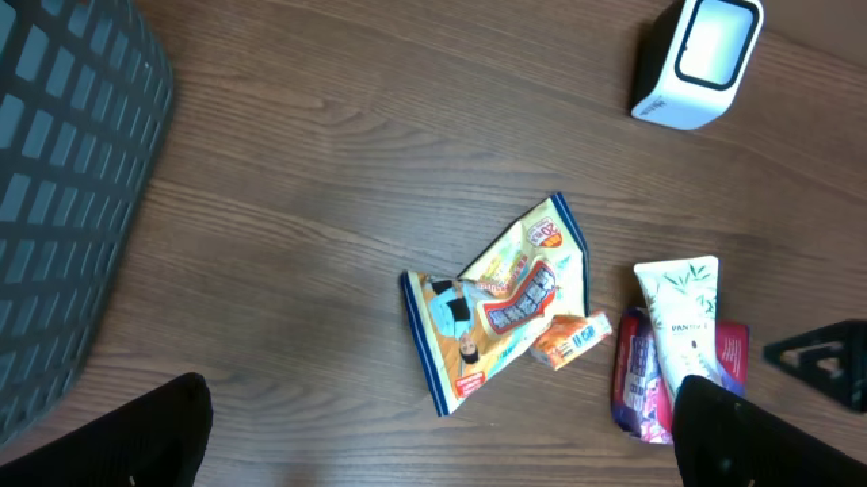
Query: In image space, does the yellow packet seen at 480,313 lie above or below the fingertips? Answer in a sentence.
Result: The yellow packet seen at 480,313 appears above the fingertips in the photo.
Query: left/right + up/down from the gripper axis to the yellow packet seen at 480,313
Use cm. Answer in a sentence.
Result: The gripper should go 4.2 centimeters to the right and 17.1 centimeters down.
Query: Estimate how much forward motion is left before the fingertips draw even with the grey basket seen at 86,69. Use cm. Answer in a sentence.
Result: In the pointing direction, the distance still to close between the jaws and the grey basket seen at 86,69 is 22.2 centimeters.
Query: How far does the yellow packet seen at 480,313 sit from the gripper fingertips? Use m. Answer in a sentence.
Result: The straight-line distance between the gripper tips and the yellow packet seen at 480,313 is 0.329 meters.
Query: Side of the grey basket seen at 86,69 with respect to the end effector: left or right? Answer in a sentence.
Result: To grasp the grey basket seen at 86,69, the jaws have to slide left.
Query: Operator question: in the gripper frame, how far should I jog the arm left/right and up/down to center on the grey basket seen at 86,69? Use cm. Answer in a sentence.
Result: The gripper should go 21.9 centimeters to the left and 5.1 centimeters up.
